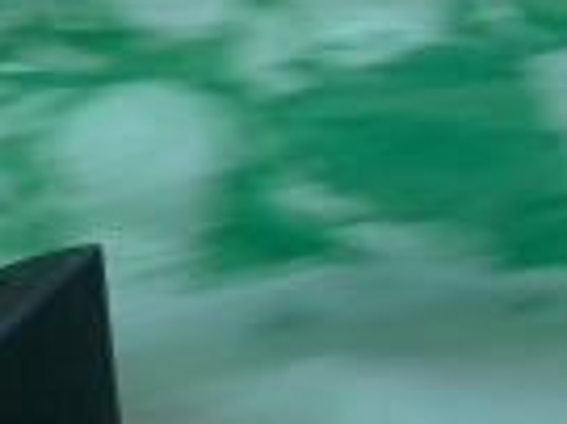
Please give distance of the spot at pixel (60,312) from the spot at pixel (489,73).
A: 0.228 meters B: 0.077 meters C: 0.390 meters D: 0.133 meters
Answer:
B
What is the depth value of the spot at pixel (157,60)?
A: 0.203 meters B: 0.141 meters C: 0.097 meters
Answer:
B
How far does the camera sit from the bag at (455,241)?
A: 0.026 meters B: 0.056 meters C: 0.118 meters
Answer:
C
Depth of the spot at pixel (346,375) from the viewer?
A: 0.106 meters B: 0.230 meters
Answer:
A
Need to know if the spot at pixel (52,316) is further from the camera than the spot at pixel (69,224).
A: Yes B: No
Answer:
B
